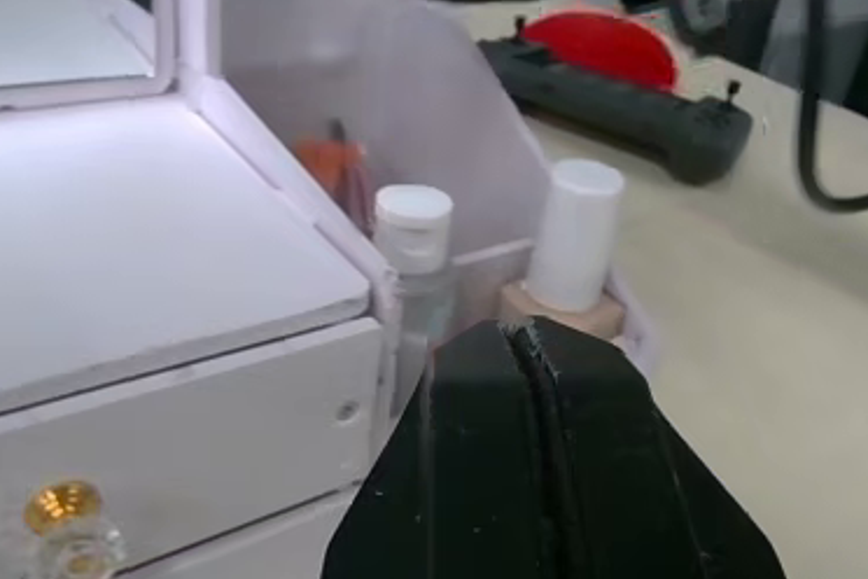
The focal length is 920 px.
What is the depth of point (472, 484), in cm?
6.6
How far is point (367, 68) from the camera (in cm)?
39.5
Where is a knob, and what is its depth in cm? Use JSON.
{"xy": [82, 549], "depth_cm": 19.0}
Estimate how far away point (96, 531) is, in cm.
19.1
